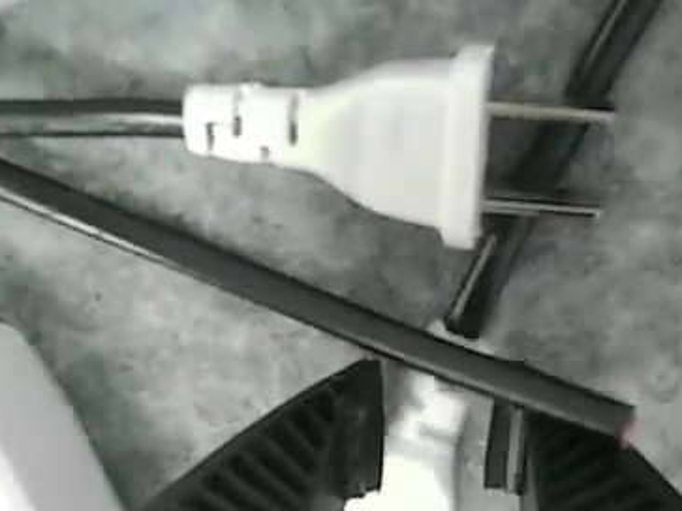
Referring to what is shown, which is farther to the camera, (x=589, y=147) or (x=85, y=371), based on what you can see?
(x=85, y=371)

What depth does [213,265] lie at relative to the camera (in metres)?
0.120

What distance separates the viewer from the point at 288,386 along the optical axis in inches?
5.13

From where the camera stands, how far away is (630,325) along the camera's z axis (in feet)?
0.384

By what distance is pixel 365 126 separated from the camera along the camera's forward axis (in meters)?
0.104

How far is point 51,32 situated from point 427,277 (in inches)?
2.34

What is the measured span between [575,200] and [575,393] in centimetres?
2.4

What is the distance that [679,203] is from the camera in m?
0.110

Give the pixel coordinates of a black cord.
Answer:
(209, 263)

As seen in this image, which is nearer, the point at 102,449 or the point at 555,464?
the point at 555,464

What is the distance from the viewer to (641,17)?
0.331 ft

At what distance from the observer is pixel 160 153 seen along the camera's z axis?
12.1cm

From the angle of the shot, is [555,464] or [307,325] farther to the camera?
[307,325]

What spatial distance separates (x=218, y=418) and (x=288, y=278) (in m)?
0.028

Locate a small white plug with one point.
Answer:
(406,489)

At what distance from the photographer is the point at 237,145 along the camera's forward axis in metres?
0.111

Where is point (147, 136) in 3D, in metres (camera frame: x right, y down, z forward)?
(-0.025, -0.016, 0.115)

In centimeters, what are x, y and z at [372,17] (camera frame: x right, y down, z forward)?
(0.4, -3.1, 10.9)

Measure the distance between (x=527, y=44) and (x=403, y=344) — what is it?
0.043 metres
